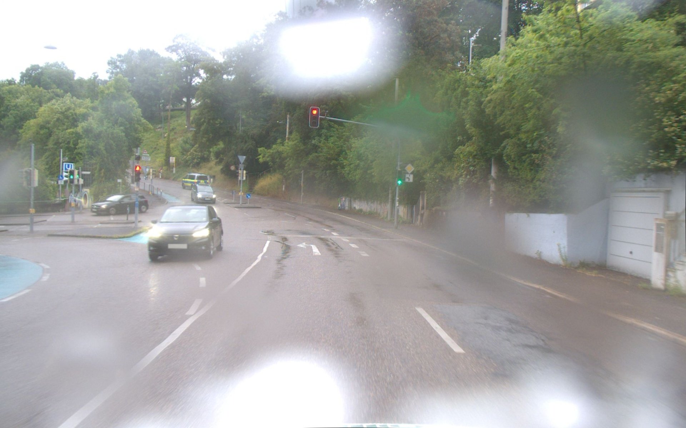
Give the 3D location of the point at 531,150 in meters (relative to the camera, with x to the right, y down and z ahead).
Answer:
(5.81, -1.82, 18.27)

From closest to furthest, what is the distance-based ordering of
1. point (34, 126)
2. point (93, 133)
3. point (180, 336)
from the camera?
point (180, 336), point (93, 133), point (34, 126)

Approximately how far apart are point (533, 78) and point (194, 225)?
11.1m

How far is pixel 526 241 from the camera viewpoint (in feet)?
64.8

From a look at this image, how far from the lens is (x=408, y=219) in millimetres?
36996

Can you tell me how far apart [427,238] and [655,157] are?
1614 cm

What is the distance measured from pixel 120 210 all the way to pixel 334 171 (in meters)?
17.5

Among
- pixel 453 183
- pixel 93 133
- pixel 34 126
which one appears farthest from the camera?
pixel 34 126

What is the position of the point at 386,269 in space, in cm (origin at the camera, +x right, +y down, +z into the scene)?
(102, 151, 1546)

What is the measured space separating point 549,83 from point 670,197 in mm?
5495

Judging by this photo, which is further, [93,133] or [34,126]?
[34,126]

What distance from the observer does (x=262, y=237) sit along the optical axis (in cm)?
2689

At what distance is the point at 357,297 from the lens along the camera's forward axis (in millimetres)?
10468

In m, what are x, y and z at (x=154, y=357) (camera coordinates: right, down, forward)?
(-2.06, 1.49, 6.12)

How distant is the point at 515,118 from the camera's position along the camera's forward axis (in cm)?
2004

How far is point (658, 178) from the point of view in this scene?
1458 cm

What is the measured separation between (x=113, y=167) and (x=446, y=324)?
53490 millimetres

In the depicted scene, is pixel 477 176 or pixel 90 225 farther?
pixel 90 225

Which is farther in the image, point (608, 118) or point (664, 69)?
point (608, 118)

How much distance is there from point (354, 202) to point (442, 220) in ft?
66.0

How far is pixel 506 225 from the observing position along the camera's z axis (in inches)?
854

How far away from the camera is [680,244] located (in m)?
13.5

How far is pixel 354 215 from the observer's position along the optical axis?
4756 centimetres
